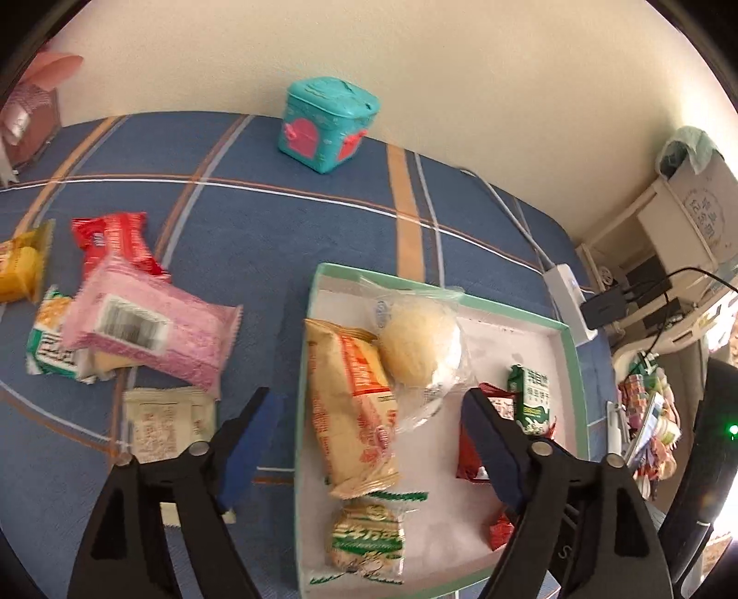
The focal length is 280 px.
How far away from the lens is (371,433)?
5.37 inches

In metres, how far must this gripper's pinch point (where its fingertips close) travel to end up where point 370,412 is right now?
0.02

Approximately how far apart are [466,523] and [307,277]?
0.756ft

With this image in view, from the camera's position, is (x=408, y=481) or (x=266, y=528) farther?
(x=408, y=481)

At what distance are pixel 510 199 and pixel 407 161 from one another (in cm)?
20.4

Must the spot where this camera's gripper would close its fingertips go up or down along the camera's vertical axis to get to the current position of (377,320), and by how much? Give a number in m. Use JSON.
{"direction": "up", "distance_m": 0.033}

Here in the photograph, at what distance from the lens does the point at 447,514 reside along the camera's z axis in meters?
0.17

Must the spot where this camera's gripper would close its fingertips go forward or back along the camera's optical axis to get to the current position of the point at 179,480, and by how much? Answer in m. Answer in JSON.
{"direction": "back", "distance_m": 0.076}

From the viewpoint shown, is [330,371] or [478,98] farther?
[478,98]

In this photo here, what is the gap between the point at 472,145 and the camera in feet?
1.12

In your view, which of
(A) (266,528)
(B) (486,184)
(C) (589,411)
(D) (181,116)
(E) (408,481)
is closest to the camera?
(A) (266,528)

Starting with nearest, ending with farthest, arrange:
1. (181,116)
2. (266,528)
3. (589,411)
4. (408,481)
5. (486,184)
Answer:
1. (266,528)
2. (408,481)
3. (181,116)
4. (589,411)
5. (486,184)

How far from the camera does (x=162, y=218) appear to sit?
179mm

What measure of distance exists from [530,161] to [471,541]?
50.4cm

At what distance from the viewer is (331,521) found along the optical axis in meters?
0.14

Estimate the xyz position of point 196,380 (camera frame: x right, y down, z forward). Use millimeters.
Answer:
(-96, 36, 135)

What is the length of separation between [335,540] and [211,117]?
1.432 feet

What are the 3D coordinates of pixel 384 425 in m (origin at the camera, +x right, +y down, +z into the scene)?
(0.009, 0.057, 0.141)

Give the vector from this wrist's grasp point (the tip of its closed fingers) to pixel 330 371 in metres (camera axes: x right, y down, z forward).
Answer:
(-0.019, -0.006, 0.014)

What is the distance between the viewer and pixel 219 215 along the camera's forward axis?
20.1 cm

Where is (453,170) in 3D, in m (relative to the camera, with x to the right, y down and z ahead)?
(0.128, -0.219, 0.370)

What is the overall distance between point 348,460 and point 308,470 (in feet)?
0.13

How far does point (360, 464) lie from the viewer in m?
0.13

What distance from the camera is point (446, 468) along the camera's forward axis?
0.602ft

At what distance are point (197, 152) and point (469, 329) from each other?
326 millimetres

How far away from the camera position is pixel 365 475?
128 millimetres
